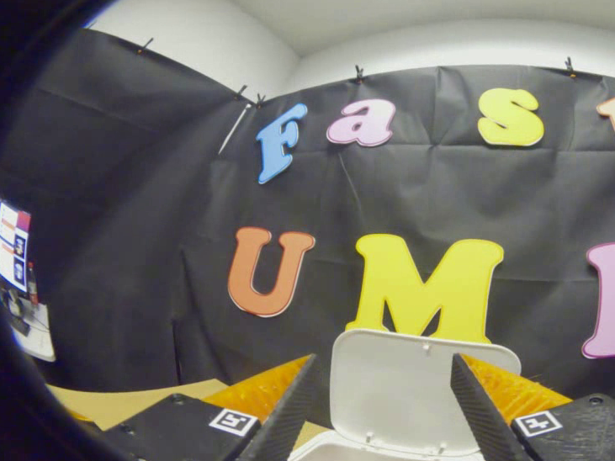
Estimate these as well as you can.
Query: Which is farther out, pixel [358, 361] or pixel [557, 208]?
Result: Pixel [557, 208].
Query: Between pixel [309, 190] and pixel [447, 43], which is nearer the lens?
Result: Pixel [309, 190].
Query: What distance separates pixel [230, 377] from the camera?
Result: 74.9cm.
Query: Compute the depth of pixel [603, 182] in camera coordinates.
Result: 31.3cm.
Query: Looking at this photo, what's the depth of pixel [220, 277]?
Result: 85.5cm.
